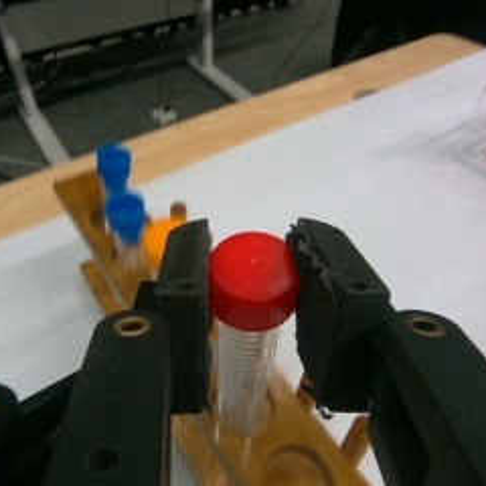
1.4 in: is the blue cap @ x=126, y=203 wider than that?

Nope.

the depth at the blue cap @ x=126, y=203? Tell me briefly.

It's about 7 in away.

